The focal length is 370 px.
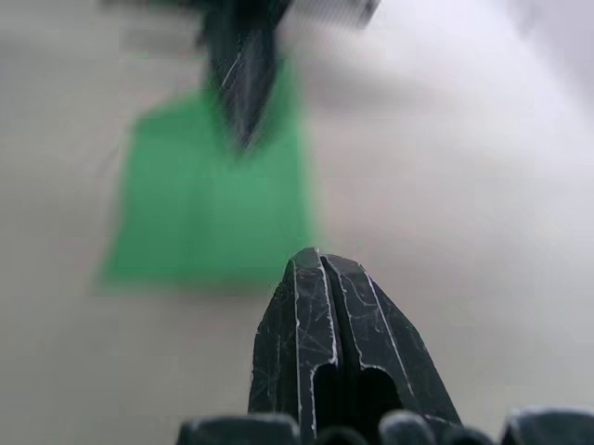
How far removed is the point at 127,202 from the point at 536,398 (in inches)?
6.11

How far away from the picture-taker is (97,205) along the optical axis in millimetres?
124

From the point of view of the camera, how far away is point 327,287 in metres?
0.072

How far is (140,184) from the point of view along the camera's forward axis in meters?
0.133

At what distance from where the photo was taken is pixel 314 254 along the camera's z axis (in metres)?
0.084

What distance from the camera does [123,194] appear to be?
0.129 metres

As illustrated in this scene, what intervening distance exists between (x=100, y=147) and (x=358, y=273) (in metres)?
0.113

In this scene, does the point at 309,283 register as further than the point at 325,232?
No

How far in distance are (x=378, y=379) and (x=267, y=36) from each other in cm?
14.5

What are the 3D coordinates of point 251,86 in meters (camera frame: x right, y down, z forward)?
(-0.019, -0.053, 0.146)

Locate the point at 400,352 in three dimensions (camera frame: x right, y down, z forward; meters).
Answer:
(0.018, 0.023, 0.062)

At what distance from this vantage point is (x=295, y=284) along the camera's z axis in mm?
72

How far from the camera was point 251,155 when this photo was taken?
15.4 centimetres

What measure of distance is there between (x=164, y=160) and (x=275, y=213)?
0.158 ft

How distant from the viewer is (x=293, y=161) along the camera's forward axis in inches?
6.23

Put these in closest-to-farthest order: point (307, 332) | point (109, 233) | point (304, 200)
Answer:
point (307, 332) → point (109, 233) → point (304, 200)

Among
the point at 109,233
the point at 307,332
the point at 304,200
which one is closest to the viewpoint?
the point at 307,332

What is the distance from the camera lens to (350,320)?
0.213 ft

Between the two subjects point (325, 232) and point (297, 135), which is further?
point (297, 135)

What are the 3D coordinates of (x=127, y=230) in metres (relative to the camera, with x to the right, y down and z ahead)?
(-0.057, 0.004, 0.121)

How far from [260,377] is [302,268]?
0.080ft

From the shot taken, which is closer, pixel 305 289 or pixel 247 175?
pixel 305 289

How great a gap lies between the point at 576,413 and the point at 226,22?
169mm
